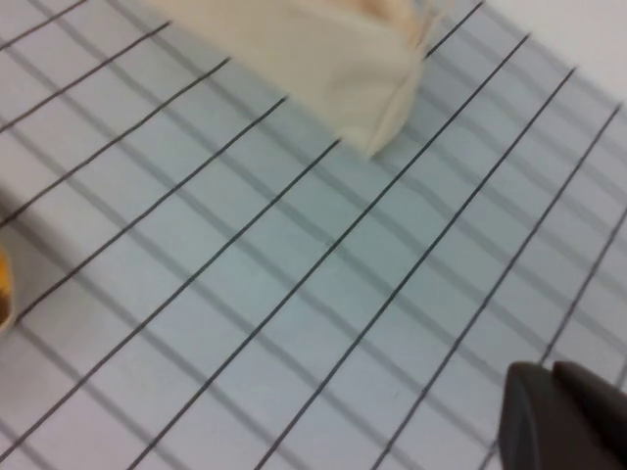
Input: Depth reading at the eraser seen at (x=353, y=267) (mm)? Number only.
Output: Not in this picture
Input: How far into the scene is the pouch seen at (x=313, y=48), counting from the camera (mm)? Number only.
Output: 371
